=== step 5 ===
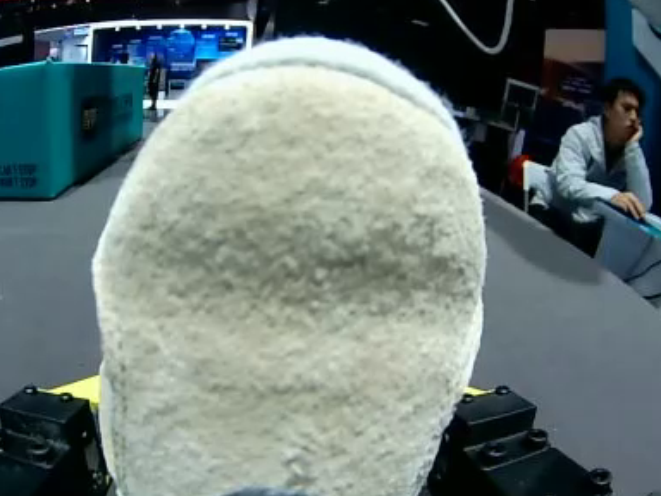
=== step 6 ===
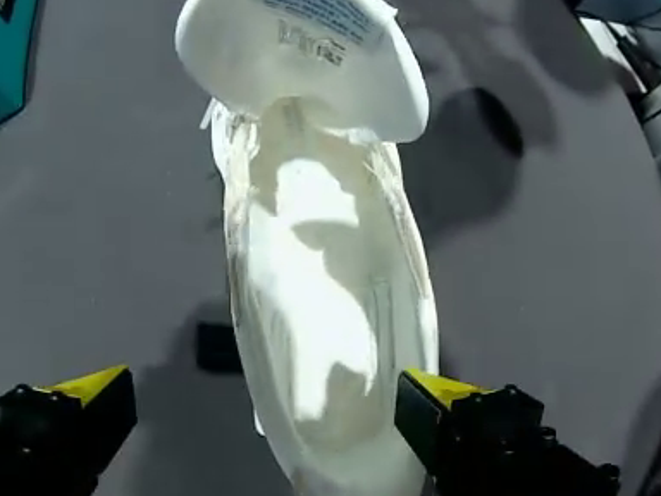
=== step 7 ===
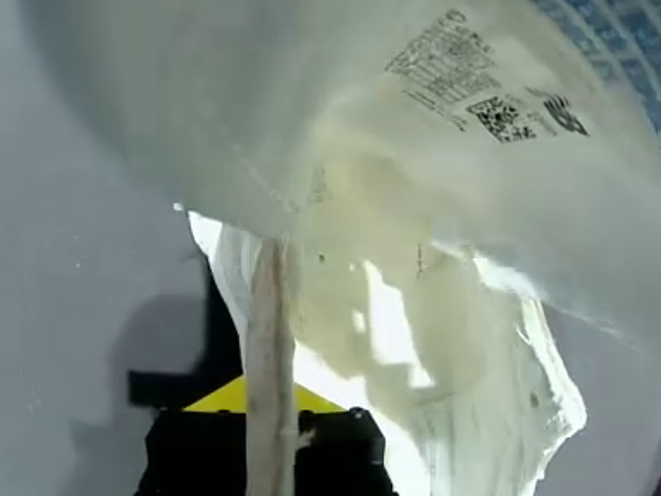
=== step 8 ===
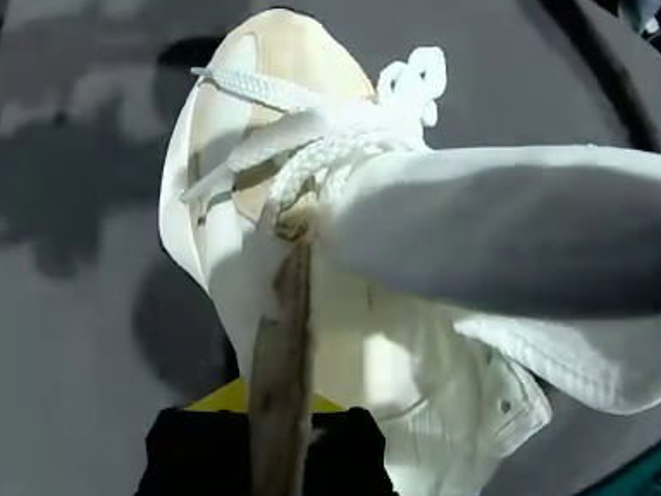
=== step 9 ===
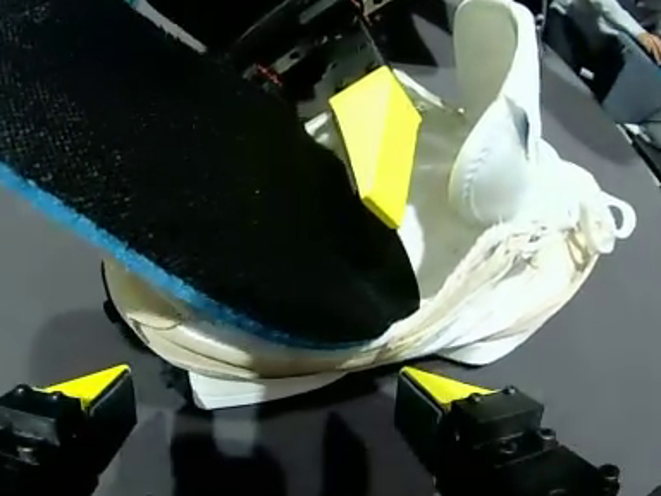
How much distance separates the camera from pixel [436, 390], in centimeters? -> 9.6 cm
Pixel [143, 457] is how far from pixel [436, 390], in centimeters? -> 15.3 cm
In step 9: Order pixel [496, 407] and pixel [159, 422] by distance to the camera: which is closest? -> pixel [496, 407]
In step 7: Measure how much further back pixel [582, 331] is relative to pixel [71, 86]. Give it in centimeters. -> 4.2 cm
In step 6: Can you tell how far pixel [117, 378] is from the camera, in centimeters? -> 8.8 cm
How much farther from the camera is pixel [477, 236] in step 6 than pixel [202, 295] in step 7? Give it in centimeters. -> 8.7 cm
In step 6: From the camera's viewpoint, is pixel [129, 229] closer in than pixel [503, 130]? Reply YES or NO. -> YES
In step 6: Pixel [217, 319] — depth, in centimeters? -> 21.4 cm
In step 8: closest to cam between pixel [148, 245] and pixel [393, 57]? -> pixel [148, 245]
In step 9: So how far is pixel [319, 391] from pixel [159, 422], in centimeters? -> 8.7 cm
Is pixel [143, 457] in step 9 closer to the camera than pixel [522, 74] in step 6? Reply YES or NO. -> YES
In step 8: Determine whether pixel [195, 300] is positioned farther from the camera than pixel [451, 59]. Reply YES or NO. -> NO
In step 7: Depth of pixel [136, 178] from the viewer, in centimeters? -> 15.5 cm
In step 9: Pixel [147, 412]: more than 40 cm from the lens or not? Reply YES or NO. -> NO
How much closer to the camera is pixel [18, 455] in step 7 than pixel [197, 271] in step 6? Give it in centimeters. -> 10.2 cm
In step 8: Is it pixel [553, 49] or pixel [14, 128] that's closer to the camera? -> pixel [14, 128]
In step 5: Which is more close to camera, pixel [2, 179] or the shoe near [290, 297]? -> the shoe near [290, 297]
